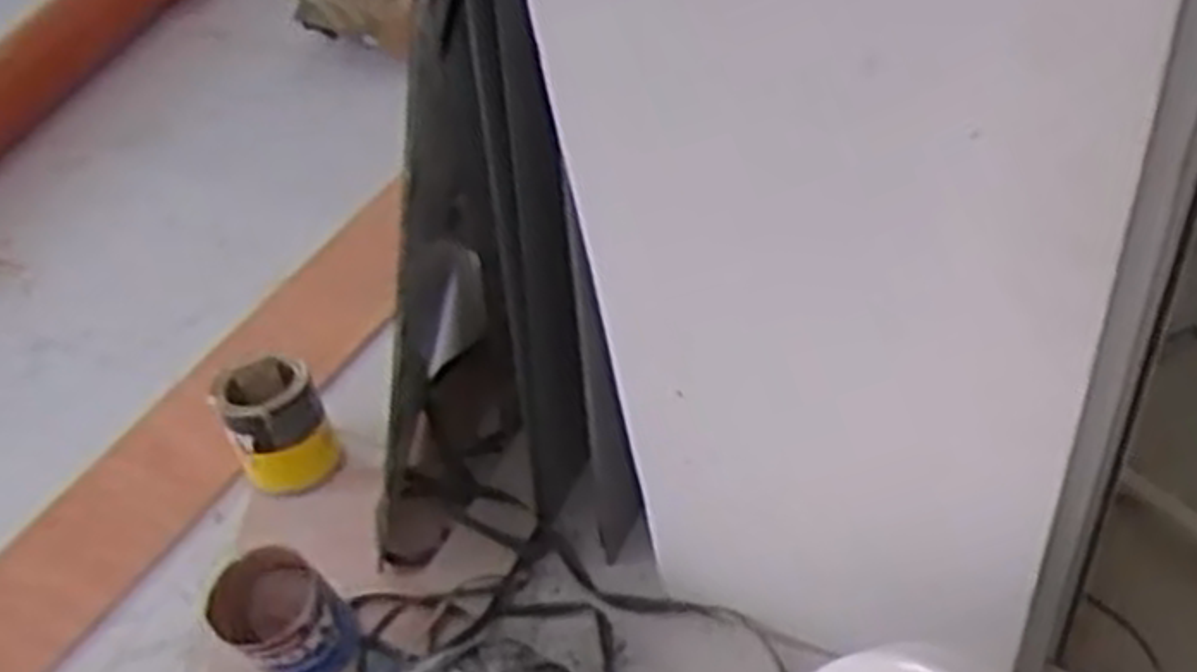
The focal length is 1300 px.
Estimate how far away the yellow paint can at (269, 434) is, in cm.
143.5
